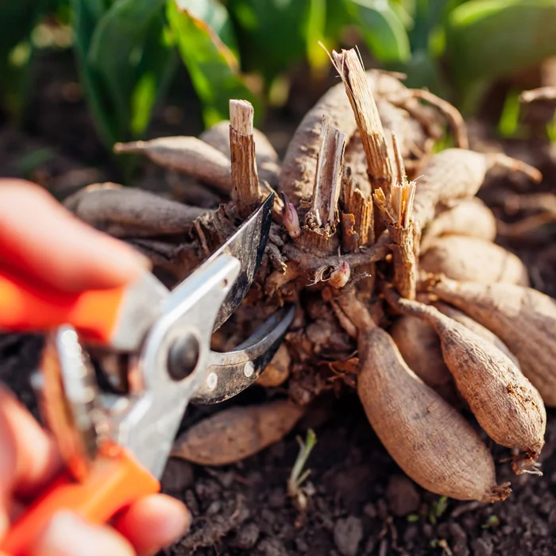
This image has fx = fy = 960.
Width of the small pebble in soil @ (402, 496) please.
Close to 0.7 in.

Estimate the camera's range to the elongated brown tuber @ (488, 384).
Roughly 15.5 in from the viewpoint.

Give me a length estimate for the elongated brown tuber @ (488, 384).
It's 3.5 in long.

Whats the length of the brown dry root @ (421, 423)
Around 3.9 in long.

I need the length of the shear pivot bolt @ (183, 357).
Around 0.7 in long.

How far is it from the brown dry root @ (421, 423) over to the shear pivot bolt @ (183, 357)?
Around 4.5 in.

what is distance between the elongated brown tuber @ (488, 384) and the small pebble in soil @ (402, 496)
Around 2.8 in.

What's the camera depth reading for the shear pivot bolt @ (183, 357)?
Close to 13.5 in.

